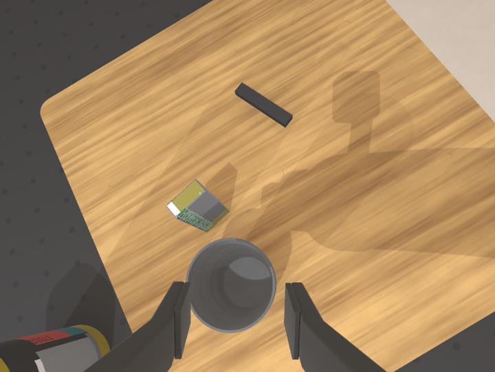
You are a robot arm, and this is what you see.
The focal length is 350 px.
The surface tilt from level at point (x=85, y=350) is 90 deg.
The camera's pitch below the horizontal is 74 deg.
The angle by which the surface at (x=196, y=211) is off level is 90 deg.
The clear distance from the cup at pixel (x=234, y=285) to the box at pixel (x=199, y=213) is 1.1 in.
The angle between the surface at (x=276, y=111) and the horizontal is 0 deg.
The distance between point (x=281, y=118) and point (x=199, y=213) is 5.0 in.
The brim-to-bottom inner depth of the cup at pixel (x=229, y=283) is 3.1 in.
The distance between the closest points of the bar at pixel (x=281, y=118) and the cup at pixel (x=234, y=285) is 4.9 in.
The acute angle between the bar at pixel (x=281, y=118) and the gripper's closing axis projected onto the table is 38 deg.
